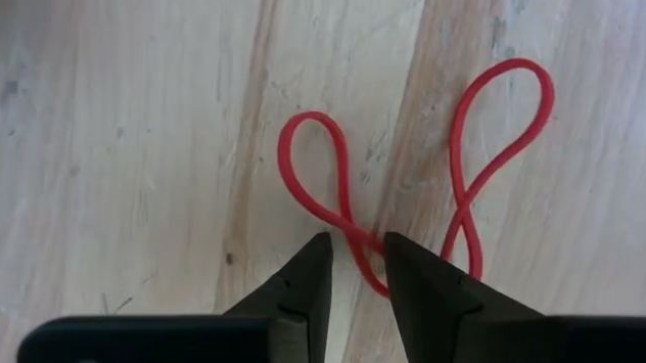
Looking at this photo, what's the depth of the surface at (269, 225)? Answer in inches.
3.8 inches.
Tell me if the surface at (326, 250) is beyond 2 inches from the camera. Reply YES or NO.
YES.
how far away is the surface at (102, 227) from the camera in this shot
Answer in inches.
3.6 inches.
